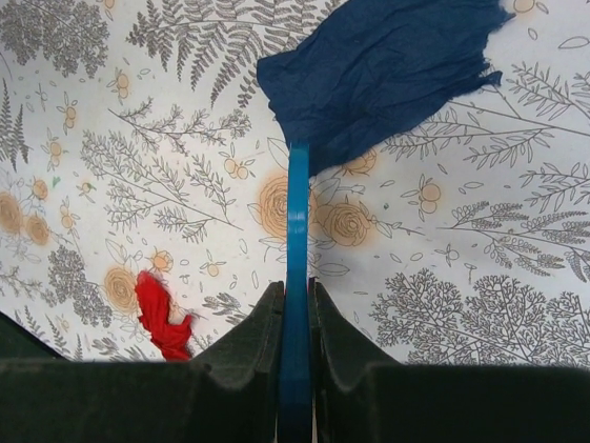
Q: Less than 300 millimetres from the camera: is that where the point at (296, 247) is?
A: Yes.
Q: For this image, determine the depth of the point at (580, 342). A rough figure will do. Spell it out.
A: Two hundred eight millimetres.
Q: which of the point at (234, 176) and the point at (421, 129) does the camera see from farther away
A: The point at (234, 176).
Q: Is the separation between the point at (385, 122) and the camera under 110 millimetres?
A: No.
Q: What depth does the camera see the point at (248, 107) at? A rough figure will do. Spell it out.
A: Two hundred sixty-two millimetres.
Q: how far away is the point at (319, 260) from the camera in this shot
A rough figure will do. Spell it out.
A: Two hundred sixty-one millimetres.
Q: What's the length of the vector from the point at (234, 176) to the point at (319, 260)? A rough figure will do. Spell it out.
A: Seventy-nine millimetres.
